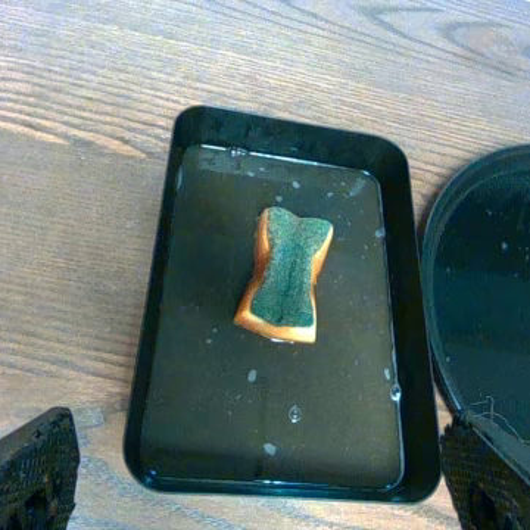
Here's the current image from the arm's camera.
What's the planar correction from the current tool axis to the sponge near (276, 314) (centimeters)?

Shift 1.0 cm right and 9.6 cm down.

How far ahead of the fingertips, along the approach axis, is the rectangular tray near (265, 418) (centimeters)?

16.5 cm in the pointing direction.

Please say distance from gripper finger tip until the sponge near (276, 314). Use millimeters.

The gap is 221 mm.

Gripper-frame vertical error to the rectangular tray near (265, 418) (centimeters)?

Go 15.4 cm down.

